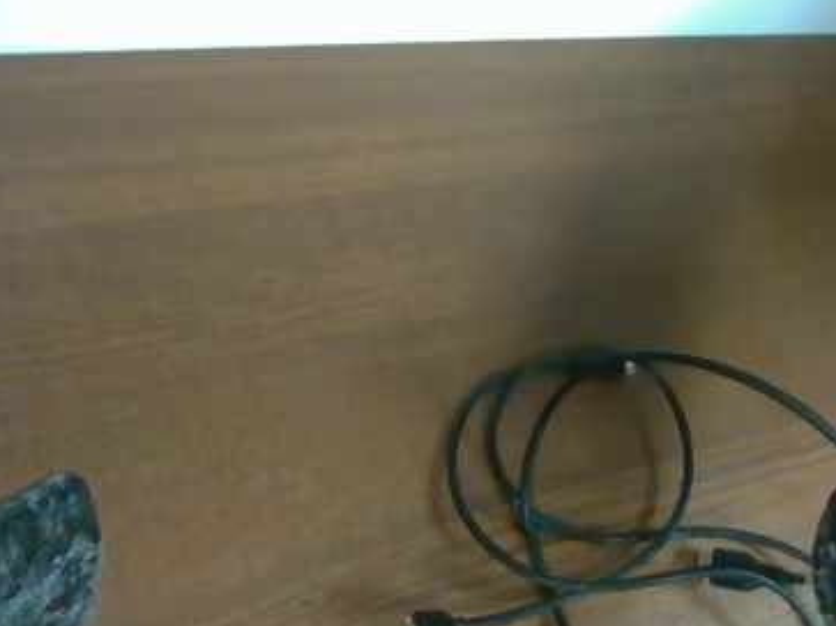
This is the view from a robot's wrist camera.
Which way is the small plug located at (431,624) from the gripper, left or right?
In this image, the small plug located at (431,624) sits on the gripper's left.
How much do I need to move up or down, in my own frame, to center the gripper on the small plug located at (431,624)? (in mm)
The gripper's vertical error to the small plug located at (431,624), expressed in its own frame, is 255 millimeters down.
